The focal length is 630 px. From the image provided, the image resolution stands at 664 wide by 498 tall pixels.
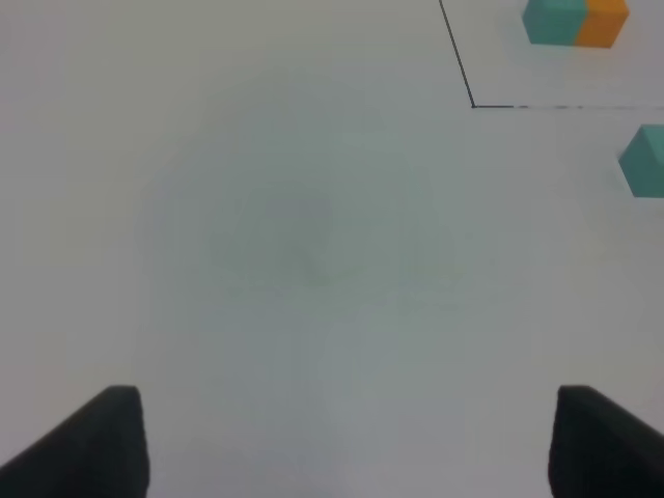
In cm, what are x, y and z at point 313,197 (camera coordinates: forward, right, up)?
(43.8, -1.2, 3.3)

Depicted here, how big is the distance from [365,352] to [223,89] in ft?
0.800

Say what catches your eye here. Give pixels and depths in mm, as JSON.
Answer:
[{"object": "teal cube", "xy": [645, 160], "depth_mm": 441}, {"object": "template", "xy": [576, 21], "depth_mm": 530}]

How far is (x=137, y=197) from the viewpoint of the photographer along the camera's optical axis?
0.429 m

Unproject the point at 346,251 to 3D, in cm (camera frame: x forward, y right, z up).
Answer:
(41.4, 1.0, -0.4)

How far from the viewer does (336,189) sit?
444mm

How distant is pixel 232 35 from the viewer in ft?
1.747

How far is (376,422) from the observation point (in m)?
0.349

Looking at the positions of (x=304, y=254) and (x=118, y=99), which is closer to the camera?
(x=304, y=254)

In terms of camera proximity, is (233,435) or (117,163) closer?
(233,435)

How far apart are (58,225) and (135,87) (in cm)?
13.6

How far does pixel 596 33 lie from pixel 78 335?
468mm

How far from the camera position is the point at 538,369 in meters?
0.374

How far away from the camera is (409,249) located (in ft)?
1.371

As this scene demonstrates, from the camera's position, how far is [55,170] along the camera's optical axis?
17.26 inches

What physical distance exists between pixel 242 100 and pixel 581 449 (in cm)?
42.3

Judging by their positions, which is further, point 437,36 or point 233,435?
point 437,36

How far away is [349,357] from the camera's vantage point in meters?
0.371
